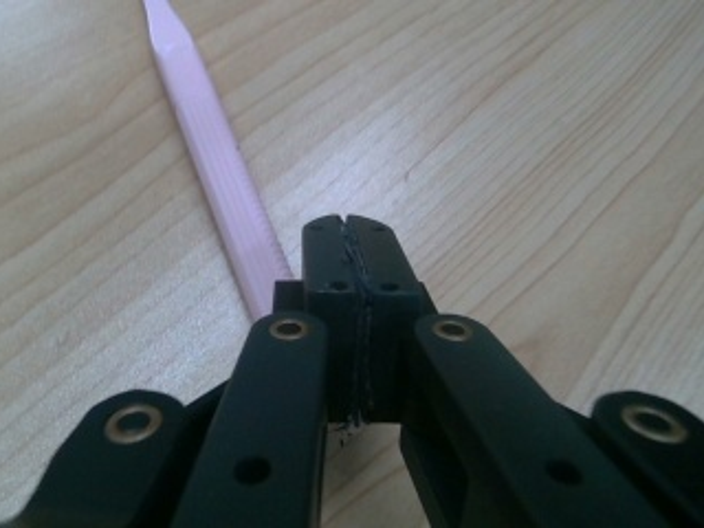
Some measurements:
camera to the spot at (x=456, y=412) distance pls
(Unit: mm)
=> 61mm
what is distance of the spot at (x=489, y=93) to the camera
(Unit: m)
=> 0.155m
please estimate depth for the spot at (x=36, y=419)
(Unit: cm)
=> 9.5cm
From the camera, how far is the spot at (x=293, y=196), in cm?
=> 12.7cm
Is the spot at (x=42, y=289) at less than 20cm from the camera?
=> yep
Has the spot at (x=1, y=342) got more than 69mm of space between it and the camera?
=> yep
